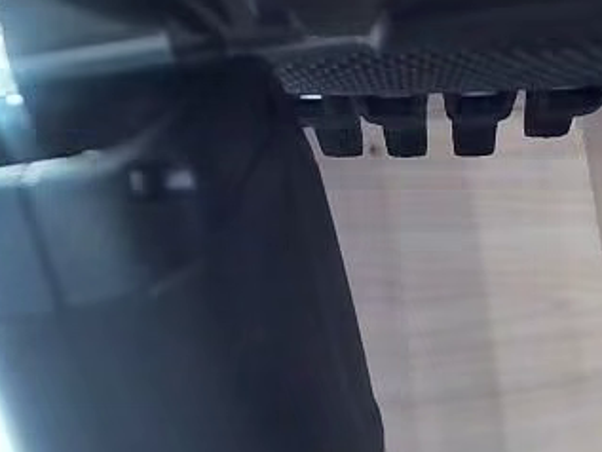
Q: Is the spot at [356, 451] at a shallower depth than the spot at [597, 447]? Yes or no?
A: Yes
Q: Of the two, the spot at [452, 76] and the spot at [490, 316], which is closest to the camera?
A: The spot at [452, 76]
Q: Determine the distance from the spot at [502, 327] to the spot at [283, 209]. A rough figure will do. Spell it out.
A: Fifty-three centimetres
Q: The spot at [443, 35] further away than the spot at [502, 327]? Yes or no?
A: No
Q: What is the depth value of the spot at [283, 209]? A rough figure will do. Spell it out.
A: Six centimetres
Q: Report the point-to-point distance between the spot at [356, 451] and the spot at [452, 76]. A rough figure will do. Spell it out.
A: Five centimetres
